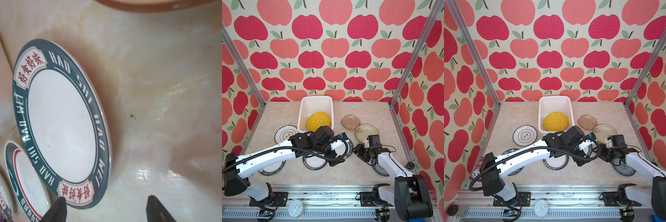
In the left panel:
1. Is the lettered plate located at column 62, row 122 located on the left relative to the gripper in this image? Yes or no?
Yes.
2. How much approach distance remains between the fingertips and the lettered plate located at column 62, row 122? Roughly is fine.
9cm.
